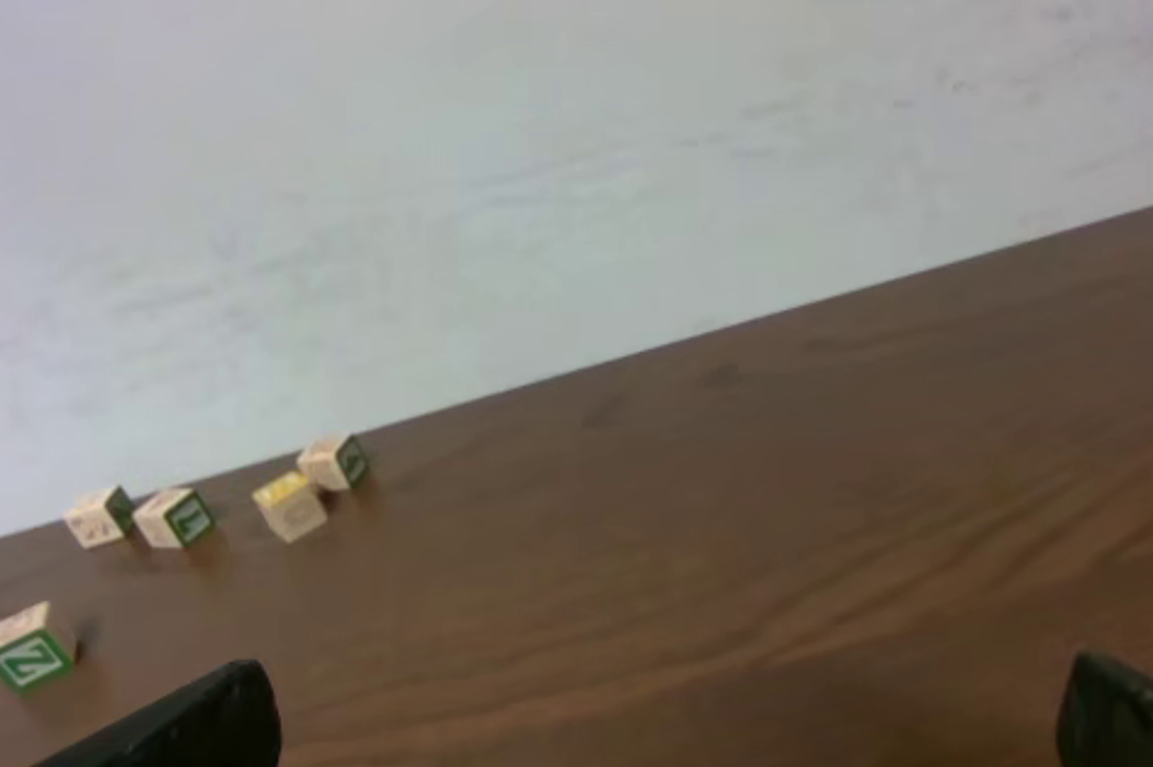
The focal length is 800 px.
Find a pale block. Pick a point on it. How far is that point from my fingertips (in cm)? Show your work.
Where the fingertips would meet: at (650, 727), depth ≈ 9.5 cm
Pale block: at (287, 501), depth ≈ 49.5 cm
Forward = object depth - fingertip depth = 49.5 - 9.5 = 40.0 cm
Right of the fingertips ≈ -22.9 cm
Down from the fingertips ≈ 0.6 cm
Distance = √(forward² + right² + down²) = √(40.0² + (-22.9)² + 0.6²) = 46.1 cm
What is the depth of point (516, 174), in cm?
54.5
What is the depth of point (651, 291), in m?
0.60
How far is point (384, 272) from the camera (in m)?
0.56
